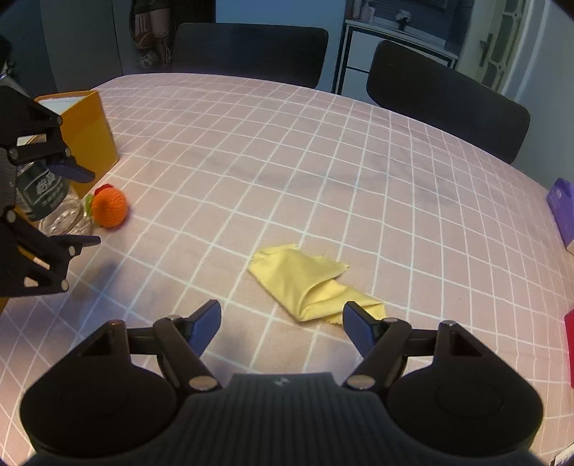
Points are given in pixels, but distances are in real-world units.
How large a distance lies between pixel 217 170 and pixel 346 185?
0.526ft

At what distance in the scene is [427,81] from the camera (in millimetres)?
444

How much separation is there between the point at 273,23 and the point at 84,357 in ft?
6.37

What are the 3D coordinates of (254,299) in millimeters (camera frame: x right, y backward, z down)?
(-24, -225, 49)

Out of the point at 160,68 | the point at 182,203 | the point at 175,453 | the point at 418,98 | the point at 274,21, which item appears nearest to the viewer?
the point at 175,453

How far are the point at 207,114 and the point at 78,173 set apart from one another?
0.997 feet

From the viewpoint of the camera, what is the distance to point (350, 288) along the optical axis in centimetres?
22.3

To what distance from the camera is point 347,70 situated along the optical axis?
1515 mm

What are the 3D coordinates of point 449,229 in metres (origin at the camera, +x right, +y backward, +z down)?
(0.207, -0.290, -0.016)

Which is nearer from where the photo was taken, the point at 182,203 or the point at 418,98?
the point at 182,203

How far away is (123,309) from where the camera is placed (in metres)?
0.21

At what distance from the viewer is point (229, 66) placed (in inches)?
21.03

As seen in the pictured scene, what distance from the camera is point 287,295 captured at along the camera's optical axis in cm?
21.2

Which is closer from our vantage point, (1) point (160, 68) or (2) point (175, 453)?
(2) point (175, 453)

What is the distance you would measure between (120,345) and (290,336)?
0.16 m

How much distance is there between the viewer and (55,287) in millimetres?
114

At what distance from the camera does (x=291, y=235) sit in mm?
268

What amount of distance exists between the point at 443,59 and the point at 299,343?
6.207 ft

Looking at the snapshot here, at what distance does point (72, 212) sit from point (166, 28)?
288.8 cm

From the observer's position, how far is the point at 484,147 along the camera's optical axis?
0.45 meters

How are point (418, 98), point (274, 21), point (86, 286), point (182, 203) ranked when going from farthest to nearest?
point (274, 21) > point (418, 98) > point (182, 203) > point (86, 286)

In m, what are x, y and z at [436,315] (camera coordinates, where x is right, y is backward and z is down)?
(0.147, -0.222, 0.070)

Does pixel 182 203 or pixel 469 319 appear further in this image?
pixel 182 203
